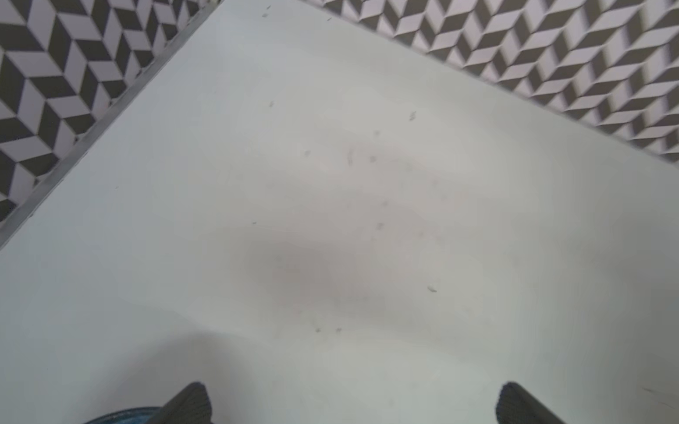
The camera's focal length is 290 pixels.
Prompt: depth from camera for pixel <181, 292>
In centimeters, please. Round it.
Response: 22 cm

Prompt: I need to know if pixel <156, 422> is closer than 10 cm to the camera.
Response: Yes

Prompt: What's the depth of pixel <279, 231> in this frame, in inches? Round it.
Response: 10 in

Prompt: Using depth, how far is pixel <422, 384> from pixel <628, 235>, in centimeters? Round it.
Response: 31 cm

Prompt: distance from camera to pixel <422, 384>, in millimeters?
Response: 221 mm

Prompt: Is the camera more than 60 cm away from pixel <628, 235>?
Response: No

